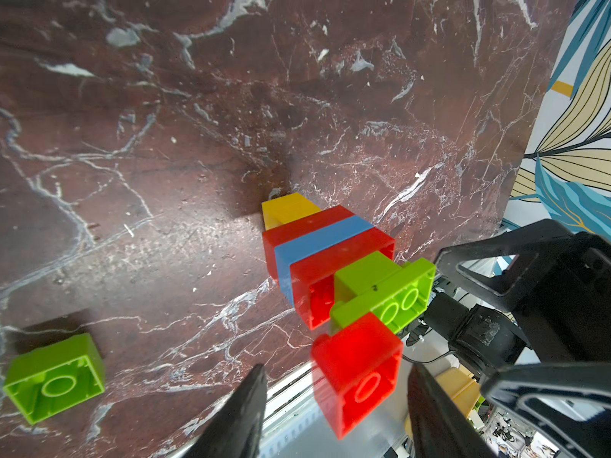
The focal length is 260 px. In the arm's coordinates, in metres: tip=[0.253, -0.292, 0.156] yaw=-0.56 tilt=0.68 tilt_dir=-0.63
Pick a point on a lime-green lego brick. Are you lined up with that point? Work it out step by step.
Lime-green lego brick: at (54, 376)
Going straight down, the gripper lands at: (338, 373)
Error right in the picture ~ -0.105 m
Error up in the picture ~ -0.046 m
Picture right, in the arm's axes = (cos(yaw), sin(yaw)) = (cos(-0.56), sin(-0.56)) = (0.847, -0.531)
Picture up, in the arm's axes = (-sin(yaw), cos(yaw)) = (0.531, 0.847)
Move = error right * picture right + error up * picture up = -0.105 * (0.847, -0.531) + (-0.046) * (0.531, 0.847) = (-0.113, 0.017) m
Goal = tip + move = (0.253, -0.292) + (-0.113, 0.017) = (0.140, -0.275) m
Length of the move = sqrt((-0.113)**2 + 0.017**2) = 0.114 m
Lined up (within 0.02 m)? 0.114 >= 0.02, so no
